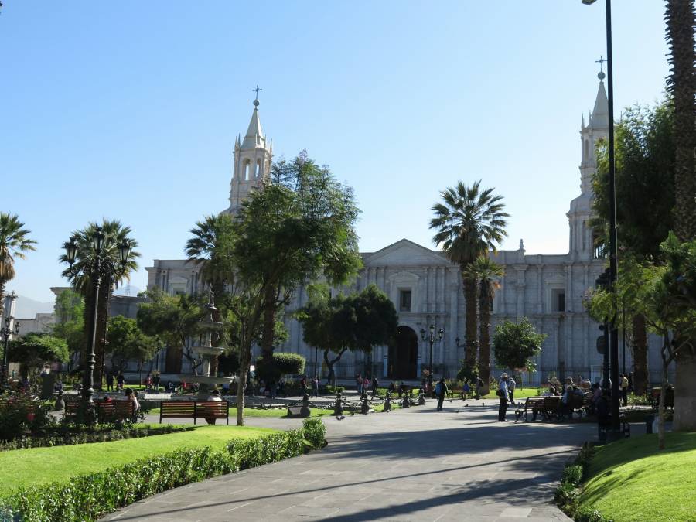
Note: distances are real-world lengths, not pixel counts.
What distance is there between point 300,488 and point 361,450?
4.44 metres

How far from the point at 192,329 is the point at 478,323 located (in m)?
21.8

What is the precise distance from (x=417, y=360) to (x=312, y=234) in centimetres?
4134

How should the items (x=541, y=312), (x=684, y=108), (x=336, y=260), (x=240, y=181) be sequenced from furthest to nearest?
1. (x=240, y=181)
2. (x=541, y=312)
3. (x=336, y=260)
4. (x=684, y=108)

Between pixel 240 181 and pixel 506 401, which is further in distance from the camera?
pixel 240 181

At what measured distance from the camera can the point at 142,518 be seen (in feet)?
26.2

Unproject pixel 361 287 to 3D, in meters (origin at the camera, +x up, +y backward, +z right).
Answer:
(-2.12, -58.28, 1.09)

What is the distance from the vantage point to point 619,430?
47.3 ft

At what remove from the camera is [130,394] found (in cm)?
1891

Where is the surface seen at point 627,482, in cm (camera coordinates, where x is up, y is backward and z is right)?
(-259, -846, 327)

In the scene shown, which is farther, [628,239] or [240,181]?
[240,181]

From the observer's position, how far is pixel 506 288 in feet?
185

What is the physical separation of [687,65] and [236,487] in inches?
539

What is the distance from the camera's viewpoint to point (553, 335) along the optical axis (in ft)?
179

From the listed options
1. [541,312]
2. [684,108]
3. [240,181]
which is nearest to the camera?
[684,108]

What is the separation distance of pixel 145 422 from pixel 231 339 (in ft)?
98.4

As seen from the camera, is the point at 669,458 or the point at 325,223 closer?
the point at 669,458

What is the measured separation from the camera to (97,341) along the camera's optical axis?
38344 mm

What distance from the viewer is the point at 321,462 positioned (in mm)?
12469

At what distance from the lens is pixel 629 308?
509 inches

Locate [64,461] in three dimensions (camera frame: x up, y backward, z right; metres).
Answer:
(-2.49, -8.99, -3.52)

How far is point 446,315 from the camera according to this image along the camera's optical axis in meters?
57.1

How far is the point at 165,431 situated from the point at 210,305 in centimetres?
905
